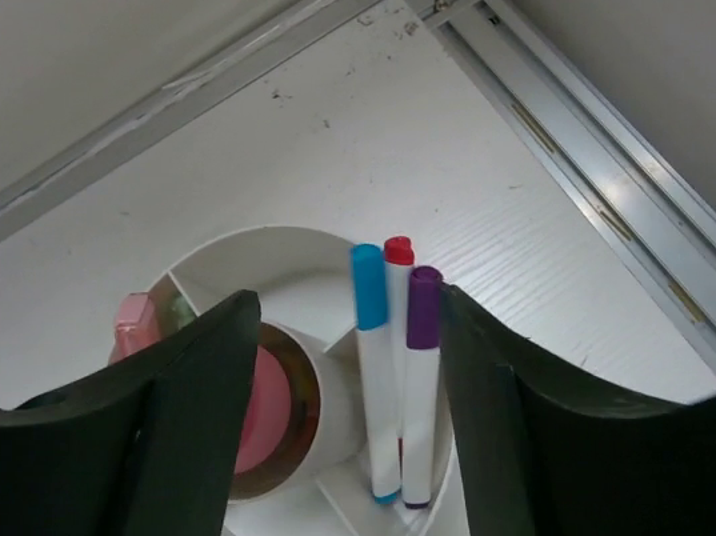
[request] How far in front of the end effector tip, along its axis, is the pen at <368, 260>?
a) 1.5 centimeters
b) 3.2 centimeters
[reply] b)
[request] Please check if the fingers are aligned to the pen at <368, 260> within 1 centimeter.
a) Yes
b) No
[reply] b)
